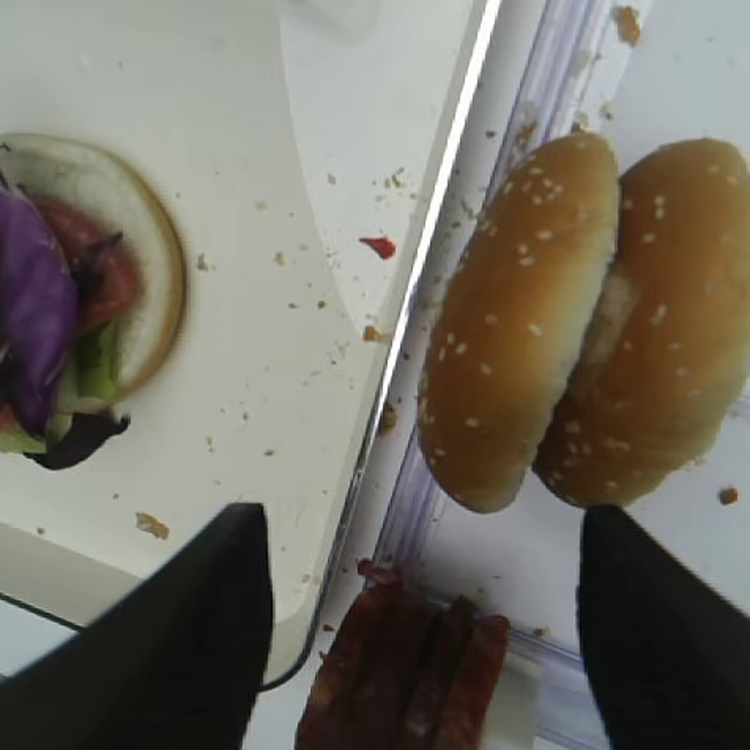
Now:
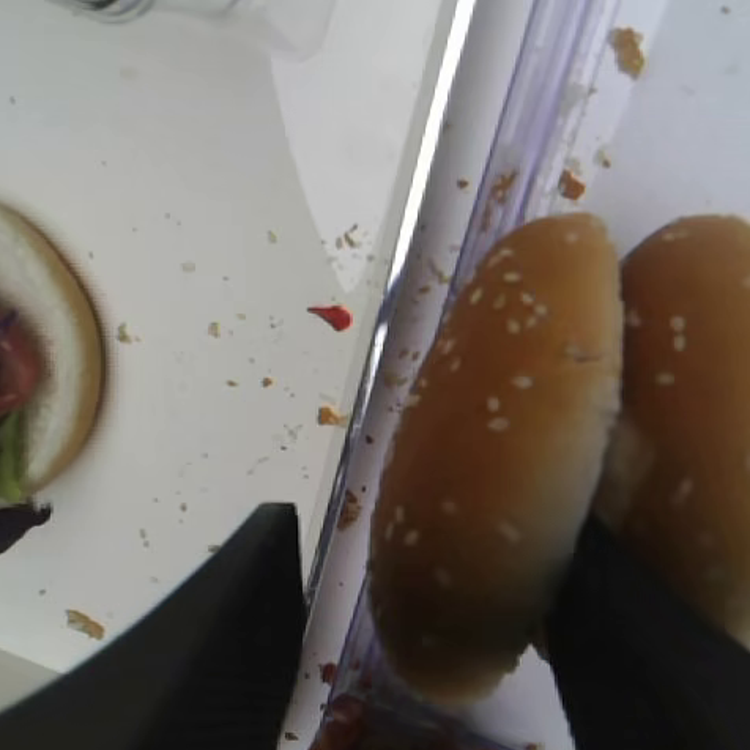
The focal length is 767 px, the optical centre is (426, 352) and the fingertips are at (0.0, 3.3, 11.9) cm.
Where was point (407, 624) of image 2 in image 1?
[460, 411]
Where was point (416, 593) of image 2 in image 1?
[464, 388]
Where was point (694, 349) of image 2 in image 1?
[670, 216]
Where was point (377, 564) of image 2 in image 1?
[430, 387]
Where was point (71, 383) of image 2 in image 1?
[161, 299]
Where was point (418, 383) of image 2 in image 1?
[462, 259]
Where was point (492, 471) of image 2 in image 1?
[524, 290]
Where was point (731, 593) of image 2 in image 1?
[693, 386]
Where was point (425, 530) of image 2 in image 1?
[471, 341]
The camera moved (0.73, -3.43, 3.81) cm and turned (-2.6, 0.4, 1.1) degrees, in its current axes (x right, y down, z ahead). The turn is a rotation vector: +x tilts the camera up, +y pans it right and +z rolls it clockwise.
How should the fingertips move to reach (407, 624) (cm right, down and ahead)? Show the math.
In image 1: (460, 411)
Lens distortion: small
With the camera's turn undone = (460, 411) rotated by (2.6, -0.4, -1.1) degrees = (455, 375)
Shift in y = 375 - 624 = -249 px
Pixels from centre = 375 - 352 = 23 px
Depth = (focal length * move down - pixels from centre * move ahead) / shift = (767 * (-3.43) - 23 * 3.81) / (-249) = (-2630.81 - 87.63) / (-249) = -2718.44 / (-249) = 10.9 cm
Right of the camera = (x - centre x) * depth / focal length = (407 - 426) * 10.9 / 767 = -0.3 cm
Down from the camera = (y - centre y) * depth / focal length = (624 - 352) * 10.9 / 767 = 3.9 cm
Offset = (right, down, depth) - fingertips = (-0.3, 3.9, 10.9) - (0.0, 3.3, 11.9) = (-0.3, 0.6, -1.0) cm
Between the fingers? yes
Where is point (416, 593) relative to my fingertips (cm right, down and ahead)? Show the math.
In image 1: (464, 388)
Lens distortion: small
With the camera's turn undone = (464, 388) rotated by (2.6, -0.4, -1.1) degrees = (459, 352)
Shift in y = 352 - 593 = -241 px
Pixels from centre = 352 - 352 = 0 px
Depth = (focal length * move down - pixels from centre * move ahead) / shift = (767 * (-3.43) - 0 * 3.81) / (-241) = (-2630.81 - 0) / (-241) = -2630.81 / (-241) = 10.9 cm
Right of the camera = (x - centre x) * depth / focal length = (416 - 426) * 10.9 / 767 = -0.1 cm
Down from the camera = (y - centre y) * depth / focal length = (593 - 352) * 10.9 / 767 = 3.4 cm
Offset = (right, down, depth) - fingertips = (-0.1, 3.4, 10.9) - (0.0, 3.3, 11.9) = (-0.1, 0.1, -1.0) cm
Between the fingers? yes
